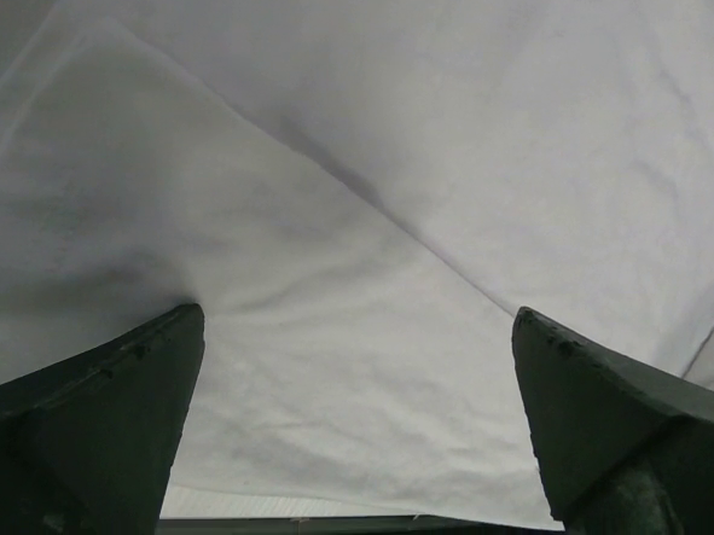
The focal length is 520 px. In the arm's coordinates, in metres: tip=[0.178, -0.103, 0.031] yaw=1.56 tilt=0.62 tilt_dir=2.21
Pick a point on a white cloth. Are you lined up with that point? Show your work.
White cloth: at (576, 121)
Where the gripper would land if it went straight down: (315, 275)
Offset right in the image ≈ 0.109 m
Offset up in the image ≈ 0.036 m
Image right, in the arm's axes = (cos(yaw), sin(yaw)) = (cos(1.56), sin(1.56)) = (0.011, 1.000)
Image up, in the arm's axes = (-sin(yaw), cos(yaw)) = (-1.000, 0.011)
Move = offset right × image right + offset up × image up = 0.109 × (0.011, 1.000) + 0.036 × (-1.000, 0.011) = (-0.035, 0.109) m
New position = tip + move = (0.178, -0.103) + (-0.035, 0.109) = (0.143, 0.006) m
Length of the move = √((-0.035)² + 0.109²) = 0.114 m
Lined up (within 0.02 m)? 0.114 ≥ 0.02, so no
